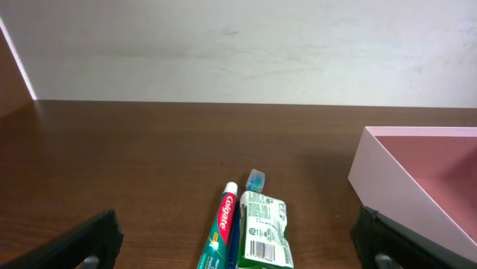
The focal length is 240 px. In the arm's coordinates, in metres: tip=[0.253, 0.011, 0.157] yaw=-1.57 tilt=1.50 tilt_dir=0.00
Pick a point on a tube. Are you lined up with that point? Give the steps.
Tube: at (220, 229)
Going straight down, the gripper lands: below the picture
Gap right in the picture ~ -0.019 m
Gap up in the picture ~ 0.115 m
Picture right, in the arm's axes = (cos(yaw), sin(yaw)) = (cos(-1.57), sin(-1.57)) = (0.001, -1.000)
Picture up, in the arm's axes = (-sin(yaw), cos(yaw)) = (1.000, 0.001)
Move = gap right * picture right + gap up * picture up = -0.019 * (0.001, -1.000) + 0.115 * (1.000, 0.001) = (0.115, 0.019) m
New position = tip + move = (0.253, 0.011) + (0.115, 0.019) = (0.368, 0.030) m
Length of the move = sqrt(0.115**2 + 0.019**2) = 0.117 m
Lined up (within 0.02 m)? 0.117 >= 0.02, so no
